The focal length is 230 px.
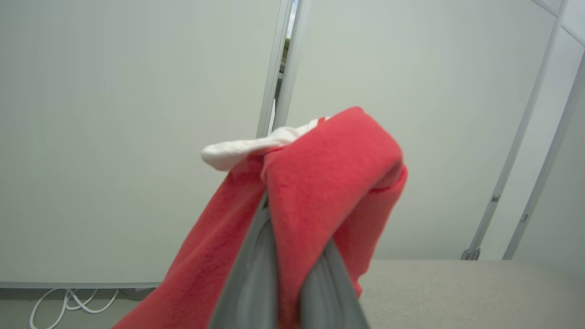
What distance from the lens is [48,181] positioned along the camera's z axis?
0.51 meters

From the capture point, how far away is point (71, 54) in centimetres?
45.9

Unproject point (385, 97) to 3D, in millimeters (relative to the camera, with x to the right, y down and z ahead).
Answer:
(300, -208, 699)

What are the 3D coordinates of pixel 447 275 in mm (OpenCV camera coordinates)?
(347, 248, 479)

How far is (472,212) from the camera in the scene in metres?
0.98

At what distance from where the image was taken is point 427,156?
814mm

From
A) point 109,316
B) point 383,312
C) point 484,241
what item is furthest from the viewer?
point 484,241

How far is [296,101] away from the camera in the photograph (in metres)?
0.63

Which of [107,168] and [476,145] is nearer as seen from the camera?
[107,168]

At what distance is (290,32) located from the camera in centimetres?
58.1

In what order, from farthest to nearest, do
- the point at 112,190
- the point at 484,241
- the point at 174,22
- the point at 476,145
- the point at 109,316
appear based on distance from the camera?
the point at 484,241 > the point at 476,145 > the point at 109,316 > the point at 112,190 > the point at 174,22

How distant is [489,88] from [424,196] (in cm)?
47.1

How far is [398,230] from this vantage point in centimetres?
87.7

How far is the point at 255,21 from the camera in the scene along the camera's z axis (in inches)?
21.61

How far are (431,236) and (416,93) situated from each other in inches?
24.29

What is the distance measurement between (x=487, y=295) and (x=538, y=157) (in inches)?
32.51

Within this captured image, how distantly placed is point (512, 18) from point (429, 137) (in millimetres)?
528

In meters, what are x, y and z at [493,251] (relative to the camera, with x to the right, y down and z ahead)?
(0.962, 0.415, 1.011)

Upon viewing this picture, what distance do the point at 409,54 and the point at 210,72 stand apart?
589mm

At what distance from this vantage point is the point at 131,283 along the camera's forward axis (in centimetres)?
63.5

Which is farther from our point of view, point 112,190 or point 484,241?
point 484,241

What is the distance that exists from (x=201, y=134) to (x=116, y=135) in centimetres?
19.3

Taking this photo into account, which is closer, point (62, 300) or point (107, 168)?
point (107, 168)
